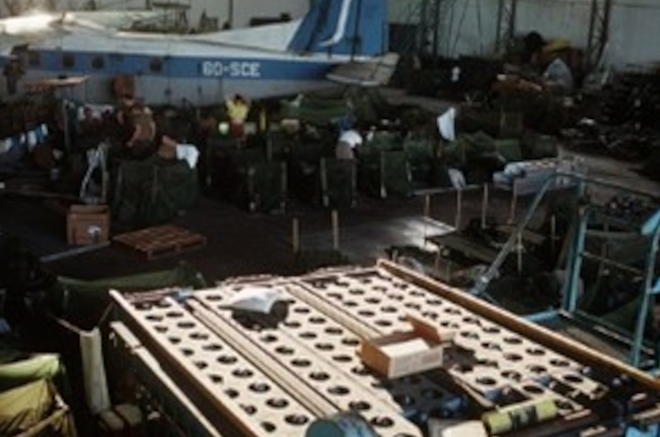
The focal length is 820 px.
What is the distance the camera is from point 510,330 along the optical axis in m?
4.24

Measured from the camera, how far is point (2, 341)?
7.20m

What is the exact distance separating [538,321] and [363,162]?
1116cm

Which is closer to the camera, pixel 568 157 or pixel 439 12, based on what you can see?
pixel 568 157

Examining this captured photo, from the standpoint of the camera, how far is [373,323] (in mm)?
4067

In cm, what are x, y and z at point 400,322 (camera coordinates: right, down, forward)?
(35, 51, 409)

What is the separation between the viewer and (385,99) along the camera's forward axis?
2529 centimetres

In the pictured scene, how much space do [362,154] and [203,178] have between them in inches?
128

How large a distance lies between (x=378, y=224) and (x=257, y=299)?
10.7 metres

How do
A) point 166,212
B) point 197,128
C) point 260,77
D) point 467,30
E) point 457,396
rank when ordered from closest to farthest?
point 457,396 < point 166,212 < point 197,128 < point 260,77 < point 467,30

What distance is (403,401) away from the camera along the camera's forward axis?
11.0 ft

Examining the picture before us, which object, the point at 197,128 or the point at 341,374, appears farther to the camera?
the point at 197,128

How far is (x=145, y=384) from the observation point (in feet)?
12.5

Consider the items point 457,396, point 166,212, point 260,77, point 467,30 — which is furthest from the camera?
point 467,30

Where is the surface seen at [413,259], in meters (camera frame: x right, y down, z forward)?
(1.13, 0.55, 11.24)

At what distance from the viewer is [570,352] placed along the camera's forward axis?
157 inches

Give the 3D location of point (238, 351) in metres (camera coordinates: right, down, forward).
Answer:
(-0.41, 0.60, 3.71)

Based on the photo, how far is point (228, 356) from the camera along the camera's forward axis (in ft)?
12.0

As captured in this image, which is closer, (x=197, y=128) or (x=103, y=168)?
(x=103, y=168)

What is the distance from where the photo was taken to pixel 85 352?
5690mm

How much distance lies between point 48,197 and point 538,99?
48.3 ft

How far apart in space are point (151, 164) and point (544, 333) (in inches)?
438

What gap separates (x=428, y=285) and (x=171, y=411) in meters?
1.81
